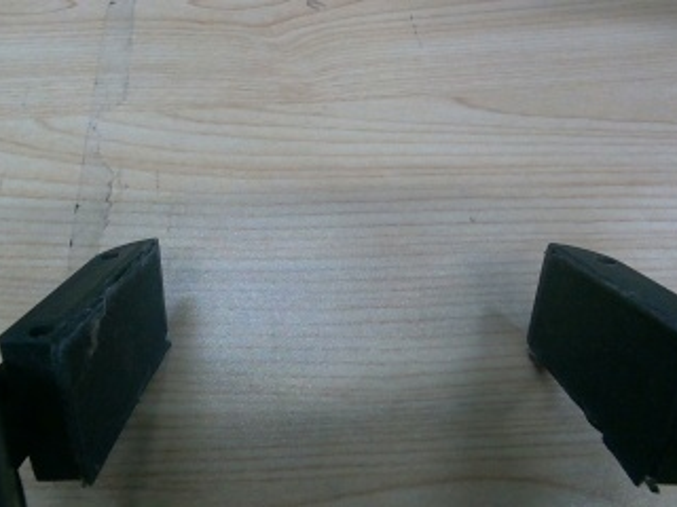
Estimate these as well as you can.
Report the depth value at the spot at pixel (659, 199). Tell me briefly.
Measured from the camera, the spot at pixel (659, 199) is 12.4 centimeters away.
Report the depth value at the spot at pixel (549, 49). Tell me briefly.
Measured from the camera, the spot at pixel (549, 49) is 14.8 centimeters away.
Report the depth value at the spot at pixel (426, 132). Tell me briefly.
Measured from the camera, the spot at pixel (426, 132) is 13.0 centimeters away.
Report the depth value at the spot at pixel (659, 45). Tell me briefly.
Measured from the camera, the spot at pixel (659, 45) is 15.1 centimeters away.
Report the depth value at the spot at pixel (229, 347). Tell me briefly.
Measured from the camera, the spot at pixel (229, 347) is 10.0 centimeters away.
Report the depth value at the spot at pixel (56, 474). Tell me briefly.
Measured from the camera, the spot at pixel (56, 474) is 6.2 centimeters away.
